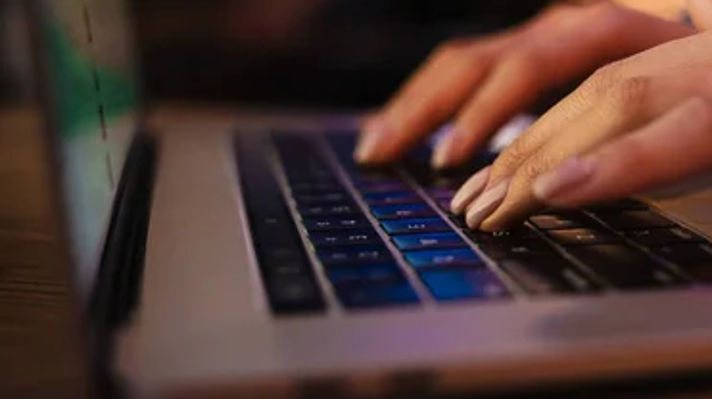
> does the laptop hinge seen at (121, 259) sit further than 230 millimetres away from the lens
yep
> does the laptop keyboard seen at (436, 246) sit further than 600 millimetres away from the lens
nope
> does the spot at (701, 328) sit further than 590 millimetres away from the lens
nope
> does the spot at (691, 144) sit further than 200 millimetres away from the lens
yep
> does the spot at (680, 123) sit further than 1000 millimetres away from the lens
nope
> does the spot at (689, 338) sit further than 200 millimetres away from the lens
yep
